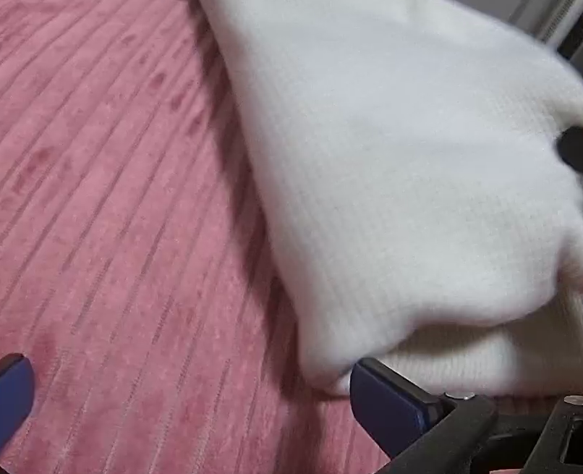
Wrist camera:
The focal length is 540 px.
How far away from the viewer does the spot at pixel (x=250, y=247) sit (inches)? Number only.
8.2
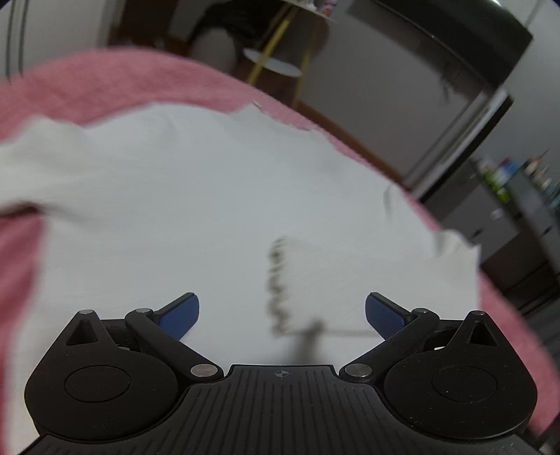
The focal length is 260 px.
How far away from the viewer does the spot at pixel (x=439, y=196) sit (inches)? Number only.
58.2
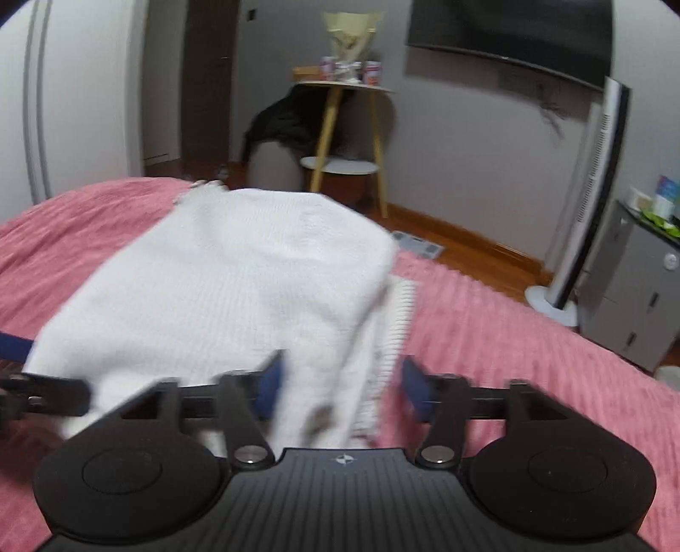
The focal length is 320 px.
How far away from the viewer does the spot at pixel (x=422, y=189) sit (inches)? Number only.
64.0
